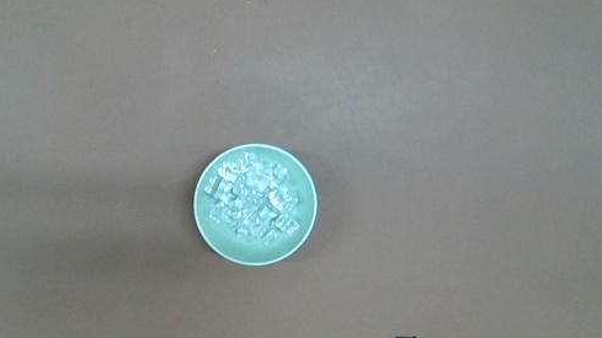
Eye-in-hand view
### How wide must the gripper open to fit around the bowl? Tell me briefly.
Probably around 138 mm.

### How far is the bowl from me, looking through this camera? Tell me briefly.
I'd say 550 mm.

